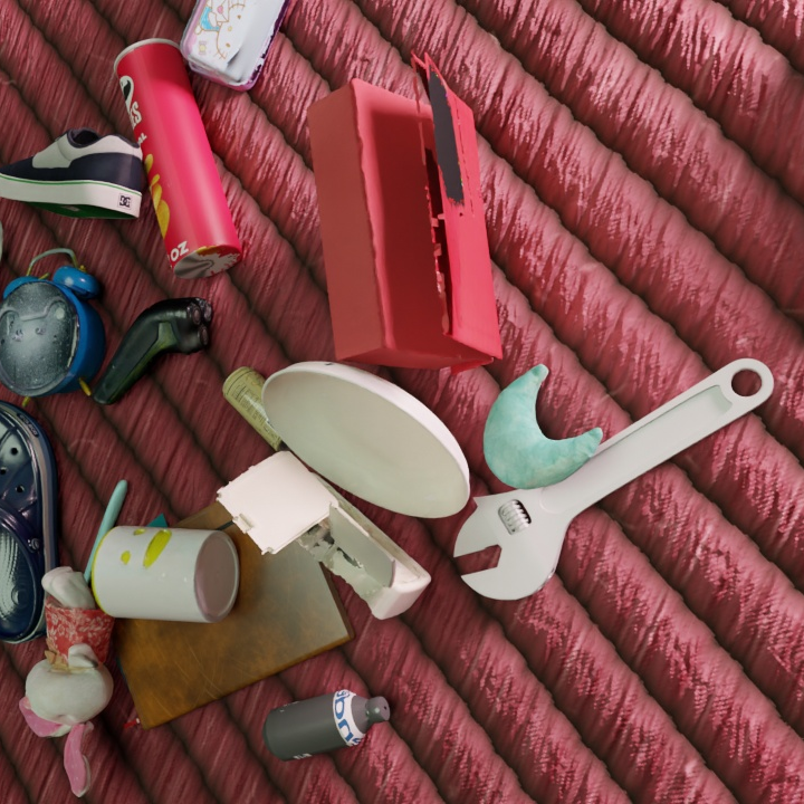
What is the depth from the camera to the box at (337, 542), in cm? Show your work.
Edges: (243, 472), (402, 613)
Real span parallel to the image plane ≈ 16.3 cm
Span in pixels = √((402 − 243)² + (613 − 472)²) = 213 px
Focal length ≈ 1020 px
Depth = focal length × real span ÷ span in pixels = 1020 × 16.3 ÷ 213 = 78.1 cm
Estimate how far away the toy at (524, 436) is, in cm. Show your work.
Edges: (524, 489), (596, 427)
Real span parallel to the image plane ≈ 7.3 cm
Span in pixels = √((596 − 524)² + (489 − 427)²) = 95 px
Depth = focal length × real span ÷ span in pixels = 1020 × 7.3 ÷ 95 = 78.4 cm
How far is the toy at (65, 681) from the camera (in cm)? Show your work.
Edges: (61, 566), (79, 796)
Real span parallel to the image plane ≈ 21.6 cm
Span in pixels = √((79 − 61)² + (796 − 566)²) = 231 px
Depth = focal length × real span ÷ span in pixels = 1020 × 21.6 ÷ 231 = 95.4 cm
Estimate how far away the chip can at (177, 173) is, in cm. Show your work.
Edges: (139, 42), (212, 276)
Real span parallel to the image plane ≈ 23.2 cm
Span in pixels = √((212 − 139)² + (276 − 42)²) = 245 px
Depth = focal length × real span ÷ span in pixels = 1020 × 23.2 ÷ 245 = 96.6 cm
